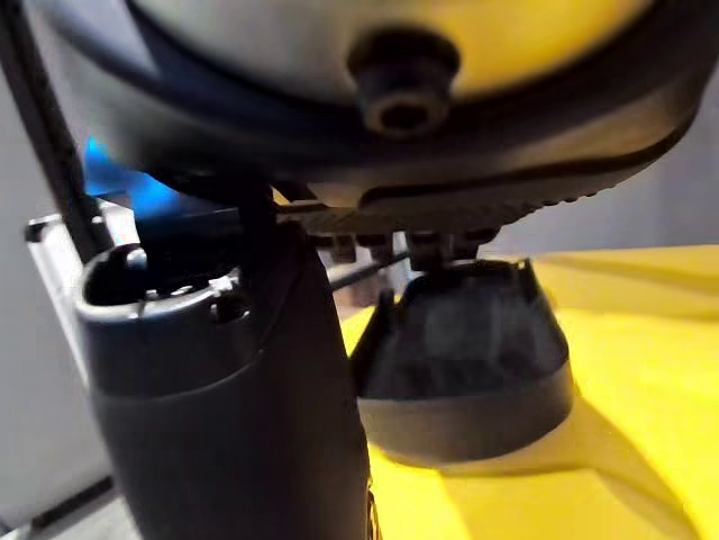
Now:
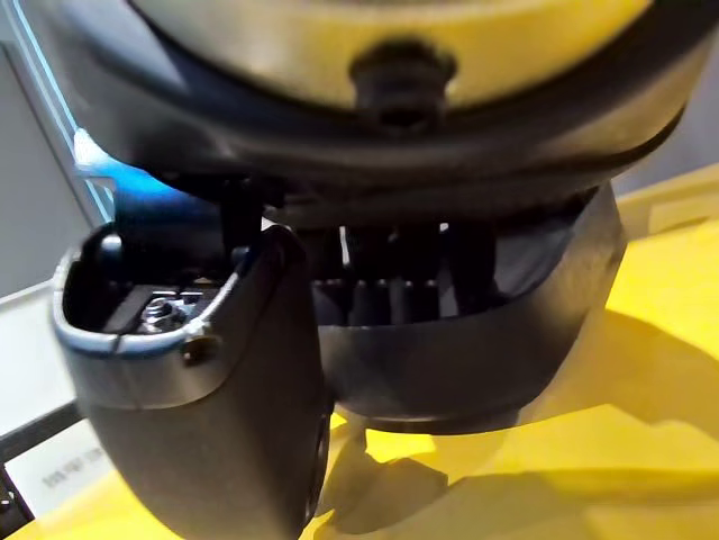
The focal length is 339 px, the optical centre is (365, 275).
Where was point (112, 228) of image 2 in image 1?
on the gripper
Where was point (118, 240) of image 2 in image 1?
on the gripper
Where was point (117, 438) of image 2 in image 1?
on the gripper
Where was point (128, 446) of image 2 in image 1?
on the gripper
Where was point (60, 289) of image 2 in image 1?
on the gripper
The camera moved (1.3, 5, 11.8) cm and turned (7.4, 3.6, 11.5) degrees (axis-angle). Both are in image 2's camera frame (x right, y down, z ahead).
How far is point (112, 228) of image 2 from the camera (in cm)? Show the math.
Same point in image 1: it moves with the camera, so can't triangulate
Estimated depth ≈ 6.9 cm
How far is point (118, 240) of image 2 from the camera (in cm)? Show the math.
Same point in image 1: it moves with the camera, so can't triangulate
Estimated depth ≈ 6.7 cm
